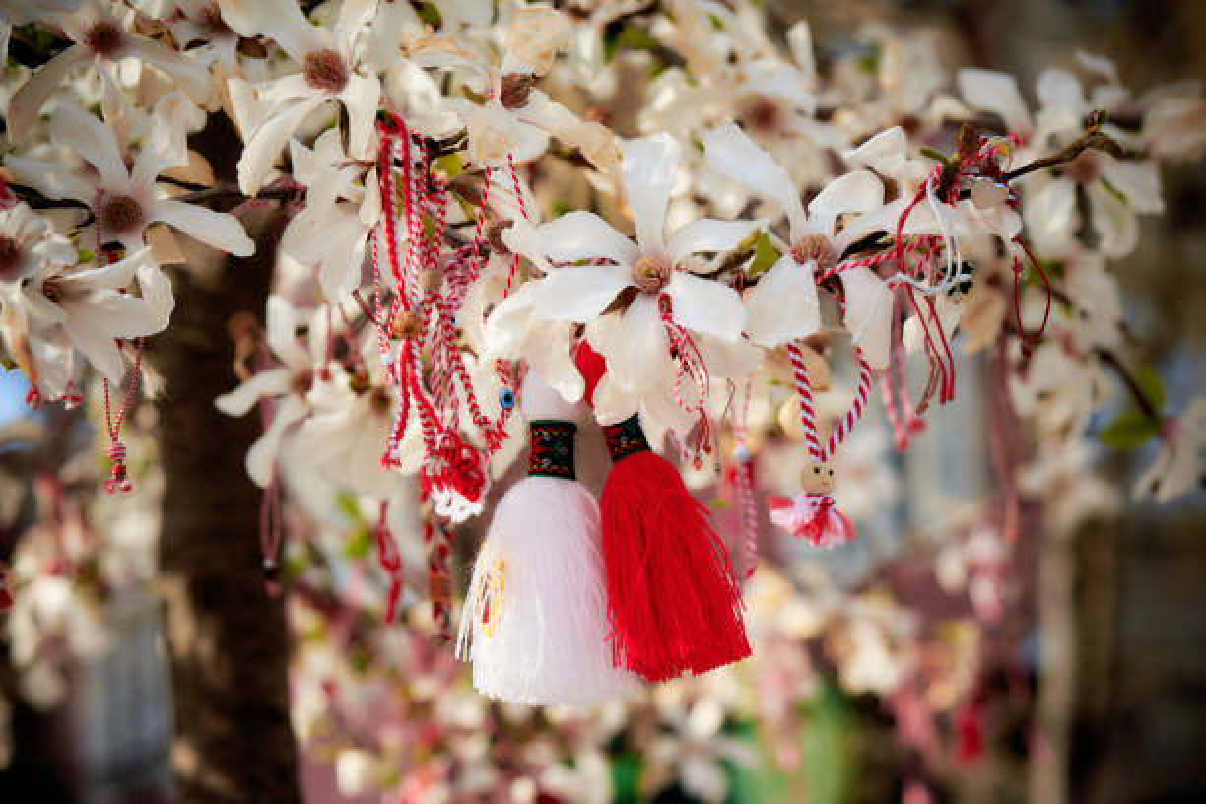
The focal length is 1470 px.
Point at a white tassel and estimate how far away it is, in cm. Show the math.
Position in the image: (540, 592)
Edge pixels: (540, 383), (540, 702)
Size in the image = 702 - 383 = 319 px
Real size ≈ 12.8 cm
Distance = focal length × real size / size in the image = 1470 × 12.8 / 319 = 59.0 cm
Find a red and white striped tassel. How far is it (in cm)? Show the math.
Position in the image: (818, 469)
Edge pixels: (810, 540), (856, 347)
Size in the image = √((856 - 810)² + (540 - 347)²) = 198 px
Real size ≈ 8.0 cm
Distance = focal length × real size / size in the image = 1470 × 8.0 / 198 = 59.4 cm
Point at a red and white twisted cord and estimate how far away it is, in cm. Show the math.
Position in the image: (804, 401)
Edge pixels: (793, 341), (816, 460)
Size in the image = √((816 - 793)² + (460 - 341)²) = 121 px
Real size ≈ 4.9 cm
Distance = focal length × real size / size in the image = 1470 × 4.9 / 121 = 59.5 cm
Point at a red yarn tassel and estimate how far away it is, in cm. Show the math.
Position in the image: (663, 560)
Edge pixels: (584, 343), (694, 670)
Size in the image = √((694 - 584)² + (670 - 343)²) = 345 px
Real size ≈ 13.9 cm
Distance = focal length × real size / size in the image = 1470 × 13.9 / 345 = 59.2 cm
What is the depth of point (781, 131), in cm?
81.8
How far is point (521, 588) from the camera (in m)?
0.590
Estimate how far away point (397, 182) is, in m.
0.599
